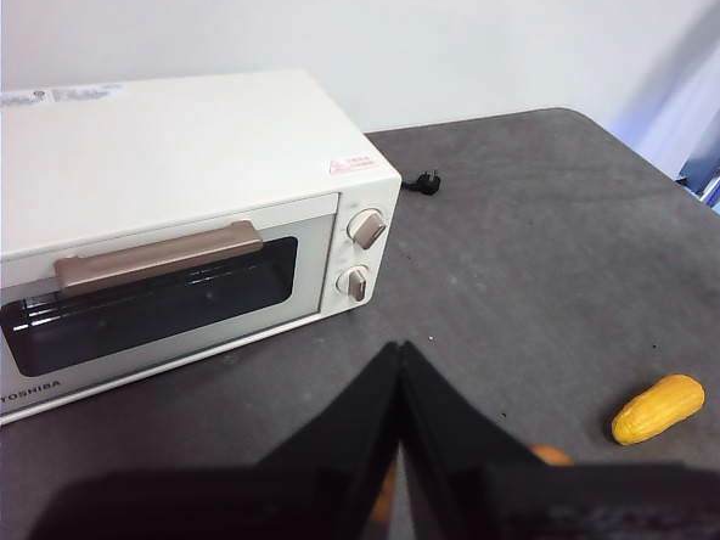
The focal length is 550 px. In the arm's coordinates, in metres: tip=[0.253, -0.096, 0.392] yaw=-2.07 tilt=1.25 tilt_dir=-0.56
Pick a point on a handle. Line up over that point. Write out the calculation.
Handle: pixel (93, 273)
Spot straight below the gripper: below the image
Gap right in the image ~ -0.171 m
Gap up in the image ~ 0.193 m
Image right, in the arm's axes = (cos(yaw), sin(yaw)) = (cos(-2.07), sin(-2.07)) = (-0.479, -0.878)
Image up, in the arm's axes = (-sin(yaw), cos(yaw)) = (0.878, -0.479)
Move = gap right * image right + gap up * image up = -0.171 * (-0.479, -0.878) + 0.193 * (0.878, -0.479) = (0.251, 0.058) m
Target = tip + move = (0.253, -0.096) + (0.251, 0.058) = (0.504, -0.038) m
Distance to move = sqrt(0.251**2 + 0.058**2) = 0.258 m
Lined up before the move (within 0.02 m)? 0.258 >= 0.02, so no
